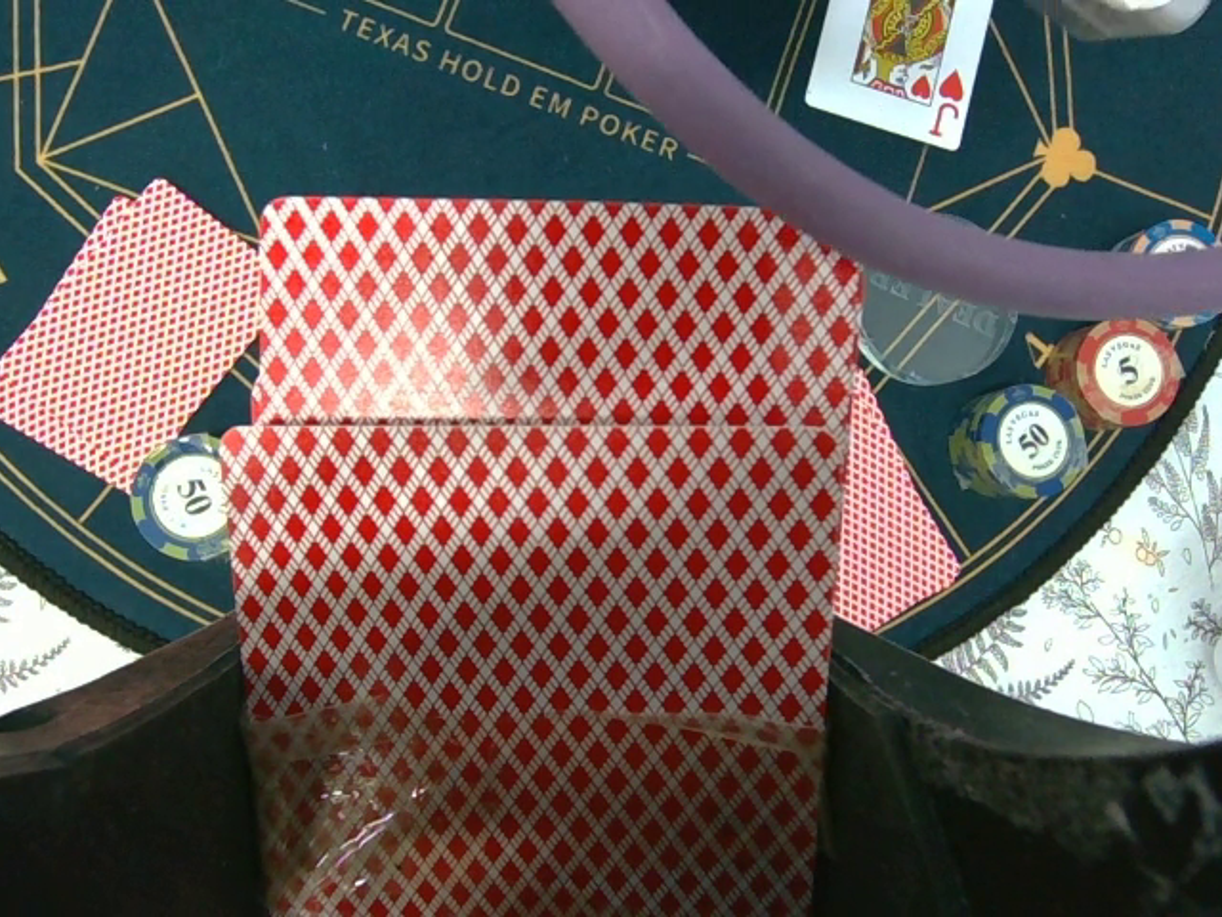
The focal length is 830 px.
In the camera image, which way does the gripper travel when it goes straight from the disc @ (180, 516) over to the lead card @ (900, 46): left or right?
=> right
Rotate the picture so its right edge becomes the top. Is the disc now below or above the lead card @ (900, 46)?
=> below
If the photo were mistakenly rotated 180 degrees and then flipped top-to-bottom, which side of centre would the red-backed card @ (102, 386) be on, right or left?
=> right
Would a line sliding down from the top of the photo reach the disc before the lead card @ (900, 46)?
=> no
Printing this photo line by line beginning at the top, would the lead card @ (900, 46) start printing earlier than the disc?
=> yes
